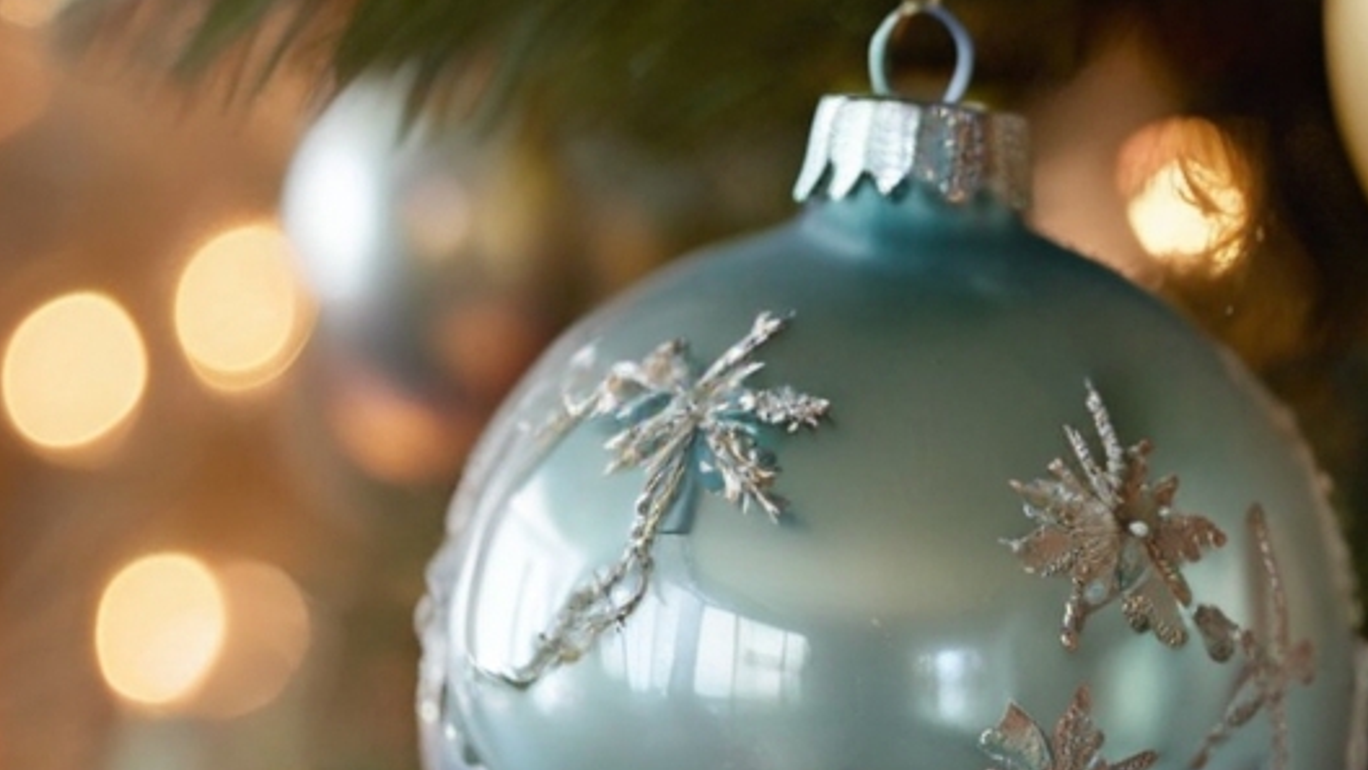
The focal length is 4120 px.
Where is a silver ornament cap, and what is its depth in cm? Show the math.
Pixel: (918, 151)
Endpoints: (807, 146), (1032, 162)
Span in pixels = sqrt((1032 - 807)^2 + (162 - 146)^2) = 226 px
True span ≈ 2.0 cm
Distance = focal length * true span / span in pixels = 4120 * 2.0 / 226 = 36.5 cm
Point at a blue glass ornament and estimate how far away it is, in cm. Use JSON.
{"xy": [892, 672], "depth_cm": 34.4}
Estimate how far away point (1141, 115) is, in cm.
42.4
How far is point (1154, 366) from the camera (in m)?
0.360
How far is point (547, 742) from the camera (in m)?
0.353
